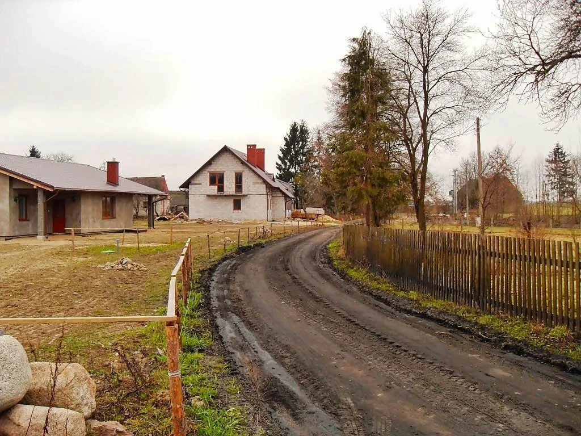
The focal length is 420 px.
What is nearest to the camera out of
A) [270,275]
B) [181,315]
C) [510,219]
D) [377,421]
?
[377,421]

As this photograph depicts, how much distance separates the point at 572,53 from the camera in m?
7.91

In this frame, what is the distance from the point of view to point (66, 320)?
11.5 feet

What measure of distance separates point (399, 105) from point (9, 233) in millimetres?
21266

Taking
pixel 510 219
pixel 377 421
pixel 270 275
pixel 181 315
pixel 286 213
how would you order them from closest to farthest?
pixel 377 421, pixel 181 315, pixel 270 275, pixel 510 219, pixel 286 213

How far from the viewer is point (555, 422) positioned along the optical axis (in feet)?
13.8

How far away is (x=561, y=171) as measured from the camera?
4509cm

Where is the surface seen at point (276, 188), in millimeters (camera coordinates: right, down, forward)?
(-1571, -3235, 45656)

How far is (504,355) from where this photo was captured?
20.1 feet

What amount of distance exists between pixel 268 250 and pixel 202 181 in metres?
26.3

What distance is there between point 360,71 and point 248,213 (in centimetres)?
2656

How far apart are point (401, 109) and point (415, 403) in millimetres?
14624

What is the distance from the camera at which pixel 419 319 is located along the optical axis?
8.16 metres

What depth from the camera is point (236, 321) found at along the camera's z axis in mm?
8180

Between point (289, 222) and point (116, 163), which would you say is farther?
point (289, 222)

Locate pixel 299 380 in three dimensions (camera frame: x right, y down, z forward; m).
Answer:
(0.11, 2.06, 5.34)

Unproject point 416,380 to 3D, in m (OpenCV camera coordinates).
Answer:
(1.57, 2.02, 5.24)

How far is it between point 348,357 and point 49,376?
382cm

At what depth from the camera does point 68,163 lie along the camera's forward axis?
1208 inches

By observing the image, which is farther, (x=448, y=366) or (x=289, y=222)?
(x=289, y=222)

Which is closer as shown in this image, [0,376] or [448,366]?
[0,376]

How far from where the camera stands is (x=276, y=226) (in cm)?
3819

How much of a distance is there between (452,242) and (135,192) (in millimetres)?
24576
